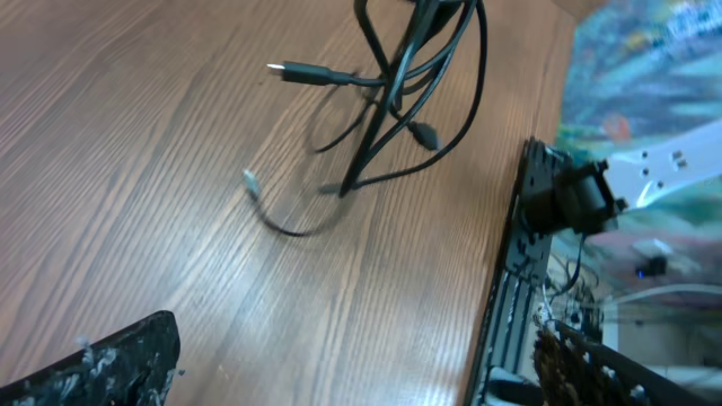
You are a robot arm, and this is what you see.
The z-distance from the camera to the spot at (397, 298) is 18.4 inches.
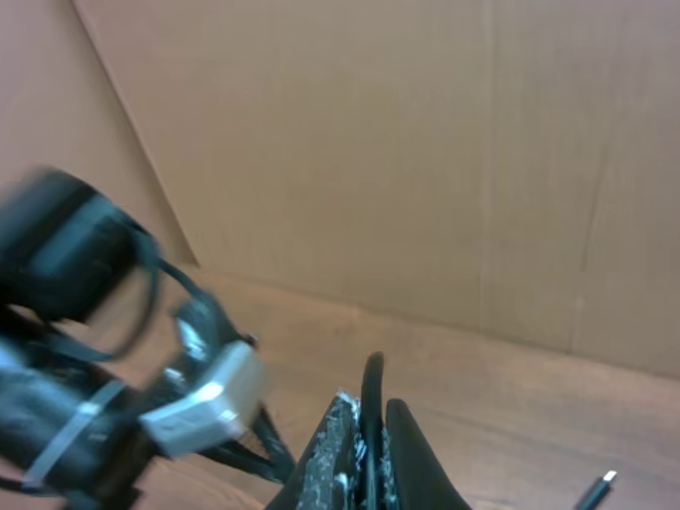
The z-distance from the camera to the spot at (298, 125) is 27.7 inches.
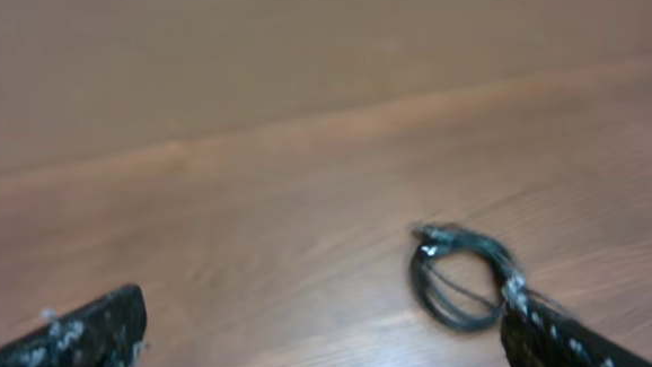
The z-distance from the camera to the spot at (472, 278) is 17.7 inches.
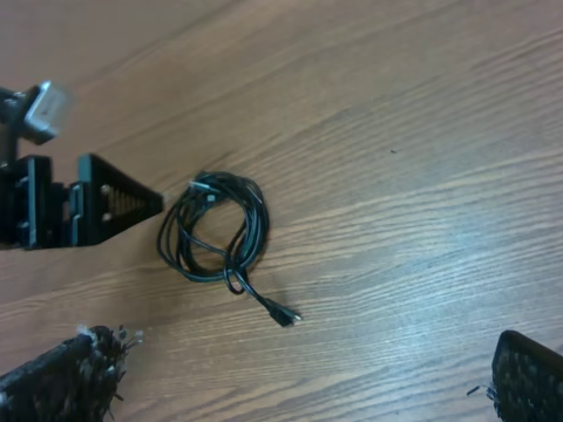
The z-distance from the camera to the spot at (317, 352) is 14.8 inches.
